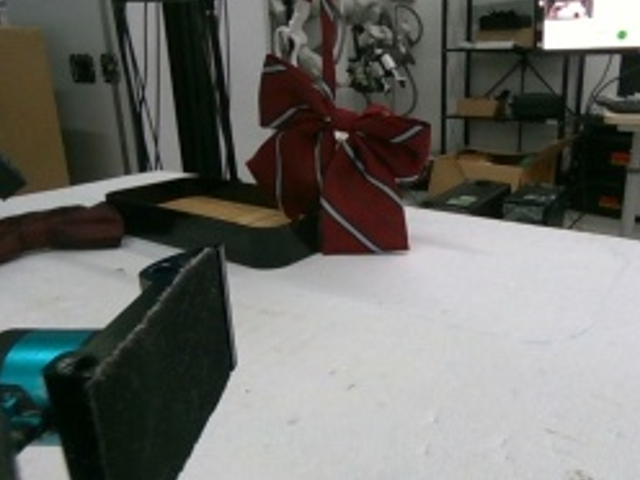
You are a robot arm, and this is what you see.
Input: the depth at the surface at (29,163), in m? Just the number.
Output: 1.96
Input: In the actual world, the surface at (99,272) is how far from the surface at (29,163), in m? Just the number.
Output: 1.76
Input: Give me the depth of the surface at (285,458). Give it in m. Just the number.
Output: 0.20
